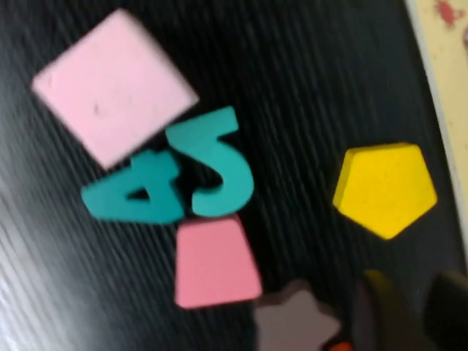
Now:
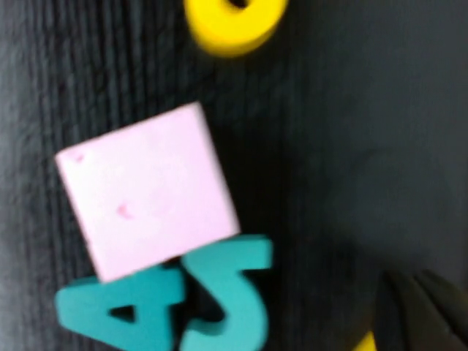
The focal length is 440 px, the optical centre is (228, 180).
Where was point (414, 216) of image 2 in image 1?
[378, 48]
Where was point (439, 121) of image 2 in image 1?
out of view
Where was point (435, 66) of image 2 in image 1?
out of view
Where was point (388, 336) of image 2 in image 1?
on the gripper
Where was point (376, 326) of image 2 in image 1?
on the gripper
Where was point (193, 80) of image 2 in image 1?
out of view
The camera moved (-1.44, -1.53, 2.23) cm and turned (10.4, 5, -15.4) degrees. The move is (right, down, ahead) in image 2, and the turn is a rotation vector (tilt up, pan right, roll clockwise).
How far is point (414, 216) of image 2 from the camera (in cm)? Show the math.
Match in image 1: (378, 48)
Lens distortion: small
Corrected for the turn = (378, 48) rotated by (-10.4, -5, 15.4) degrees = (350, 169)
Disparity in x = 350 - 414 = -64 px
Pixels from centre = 350 - 228 = 122 px
Depth = (focal length * move right - pixels from centre * move ahead) / disparity = (440 * (-1.44) - 122 * 2.23) / (-64) = (-633.6 - 272.06) / (-64) = -905.66 / (-64) = 14.2 cm
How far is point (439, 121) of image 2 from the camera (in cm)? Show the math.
Match in image 1: out of view, so can't triangulate
Depth by eye ~ 14.0 cm
